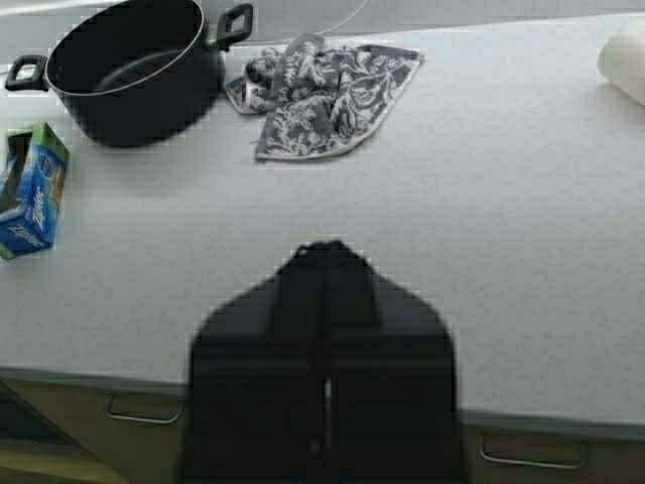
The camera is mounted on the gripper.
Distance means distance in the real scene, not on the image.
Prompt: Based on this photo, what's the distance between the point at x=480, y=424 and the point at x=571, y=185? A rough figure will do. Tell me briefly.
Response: About 0.26 m.

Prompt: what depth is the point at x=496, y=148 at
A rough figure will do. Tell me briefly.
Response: Estimated at 0.70 m.

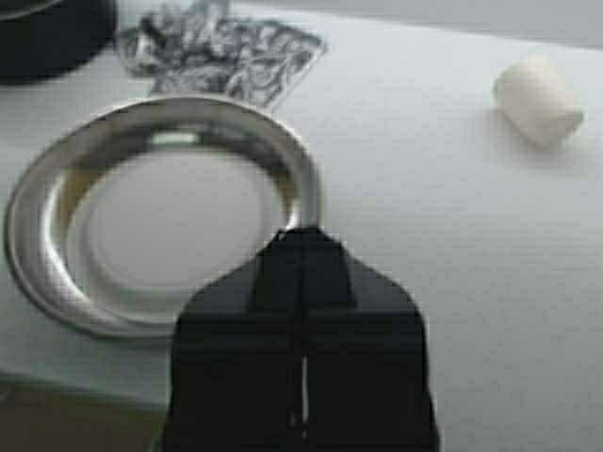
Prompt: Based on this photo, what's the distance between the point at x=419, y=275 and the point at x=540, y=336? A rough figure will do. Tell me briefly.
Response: About 0.12 m.

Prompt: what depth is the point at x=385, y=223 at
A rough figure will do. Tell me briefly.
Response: Estimated at 0.61 m.

